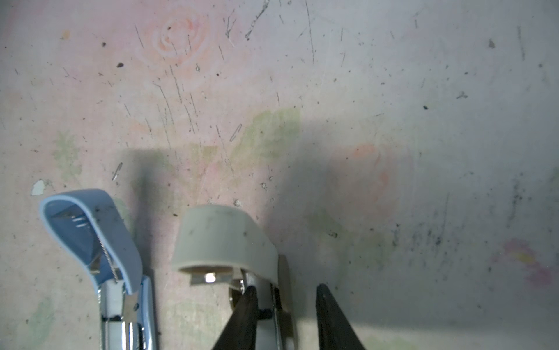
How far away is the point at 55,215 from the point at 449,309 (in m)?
0.208

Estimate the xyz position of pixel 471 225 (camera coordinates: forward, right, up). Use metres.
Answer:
(0.108, 0.103, -0.022)

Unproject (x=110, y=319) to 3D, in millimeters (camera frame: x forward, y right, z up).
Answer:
(113, -100, -73)

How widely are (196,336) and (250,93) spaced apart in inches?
5.73

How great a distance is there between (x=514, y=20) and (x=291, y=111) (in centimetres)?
13.4

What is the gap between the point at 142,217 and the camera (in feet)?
0.426

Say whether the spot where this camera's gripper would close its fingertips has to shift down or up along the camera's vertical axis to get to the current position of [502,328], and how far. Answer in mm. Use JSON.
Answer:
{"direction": "down", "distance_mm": 22}

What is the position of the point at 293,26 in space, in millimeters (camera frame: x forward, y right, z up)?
(125, 6, 93)

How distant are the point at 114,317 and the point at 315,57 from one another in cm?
18.7

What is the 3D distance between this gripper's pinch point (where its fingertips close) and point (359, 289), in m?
0.048

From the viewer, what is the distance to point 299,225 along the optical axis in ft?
0.388

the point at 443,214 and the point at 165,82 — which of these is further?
the point at 165,82

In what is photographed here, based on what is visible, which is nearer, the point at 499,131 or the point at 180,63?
the point at 499,131

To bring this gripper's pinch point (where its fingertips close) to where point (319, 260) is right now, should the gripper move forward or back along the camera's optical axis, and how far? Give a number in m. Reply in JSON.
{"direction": "forward", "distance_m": 0.022}

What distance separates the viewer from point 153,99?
0.437 ft

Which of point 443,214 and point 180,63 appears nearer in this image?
point 443,214

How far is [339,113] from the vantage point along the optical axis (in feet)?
0.391

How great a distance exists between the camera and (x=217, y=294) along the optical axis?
4.78 inches

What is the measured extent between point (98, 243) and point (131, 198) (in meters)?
0.031

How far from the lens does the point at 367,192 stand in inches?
4.53

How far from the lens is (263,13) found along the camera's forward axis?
128mm

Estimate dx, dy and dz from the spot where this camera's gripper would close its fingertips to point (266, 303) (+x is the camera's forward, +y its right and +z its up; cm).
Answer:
(0.4, -0.8, -0.6)

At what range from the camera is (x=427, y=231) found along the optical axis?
0.111m

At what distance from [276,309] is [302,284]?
0.076 ft

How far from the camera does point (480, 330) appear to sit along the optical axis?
0.105 meters
